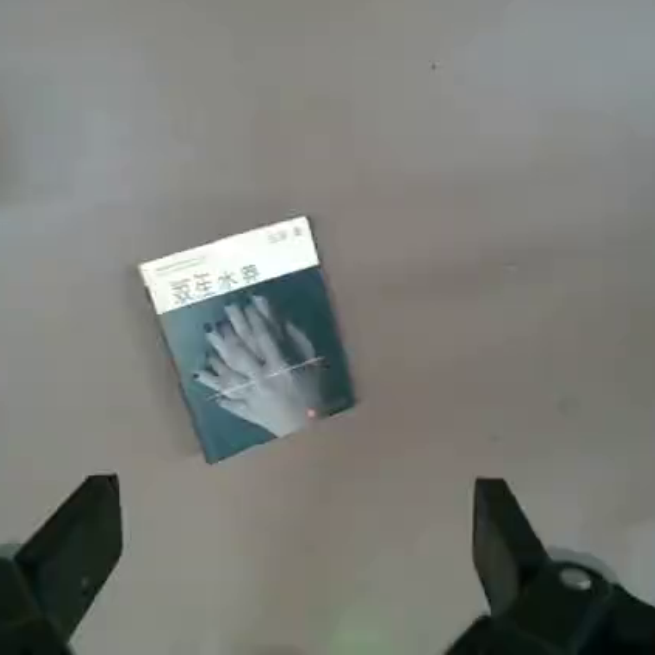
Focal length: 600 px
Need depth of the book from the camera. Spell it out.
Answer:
fifty-nine centimetres
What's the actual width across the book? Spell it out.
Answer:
sixteen centimetres
